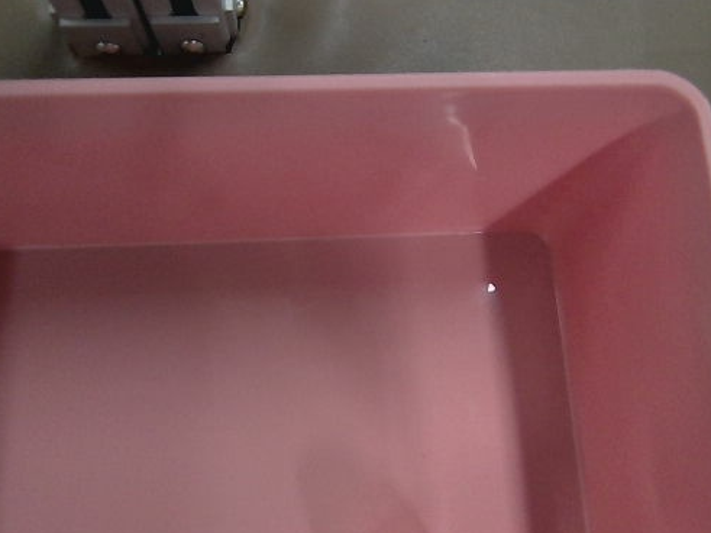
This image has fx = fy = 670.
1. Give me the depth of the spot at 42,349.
approx. 24.8 centimetres
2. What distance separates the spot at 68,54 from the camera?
approx. 28.0 centimetres
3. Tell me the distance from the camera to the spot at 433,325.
approx. 25.6 centimetres
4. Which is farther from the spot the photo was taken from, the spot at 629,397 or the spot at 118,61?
the spot at 118,61
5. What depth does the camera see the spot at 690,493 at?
approx. 17.8 centimetres
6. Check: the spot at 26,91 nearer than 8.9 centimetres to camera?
no
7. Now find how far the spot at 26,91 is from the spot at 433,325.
approx. 15.6 centimetres
